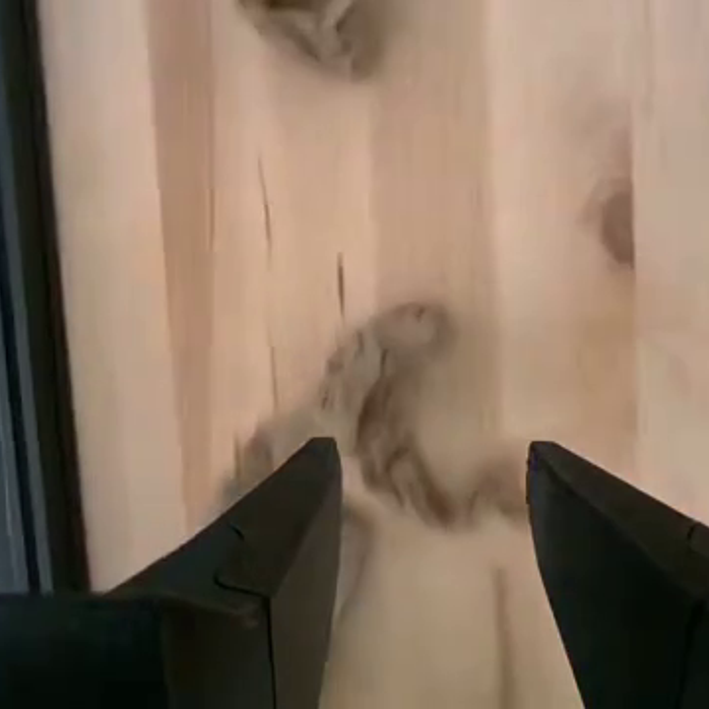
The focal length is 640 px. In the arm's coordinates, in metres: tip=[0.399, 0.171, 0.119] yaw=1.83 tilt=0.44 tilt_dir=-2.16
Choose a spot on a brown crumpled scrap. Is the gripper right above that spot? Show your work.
Brown crumpled scrap: at (394, 402)
Spot straight below the gripper: (519, 408)
Error right in the image ≈ -0.044 m
Error up in the image ≈ 0.000 m
Image right, in the arm's axes = (cos(yaw), sin(yaw)) = (cos(1.83), sin(1.83)) = (-0.256, 0.967)
Image up, in the arm's axes = (-sin(yaw), cos(yaw)) = (-0.967, -0.256)
Move = error right · image right + error up · image up = -0.044 · (-0.256, 0.967) + 0.000 · (-0.967, -0.256) = (0.011, -0.043) m
Target = tip + move = (0.399, 0.171) + (0.011, -0.043) = (0.410, 0.128) m
Length of the move = √(0.011² + (-0.043)²) = 0.044 m
Lined up (within 0.02 m)? 0.044 ≥ 0.02, so no
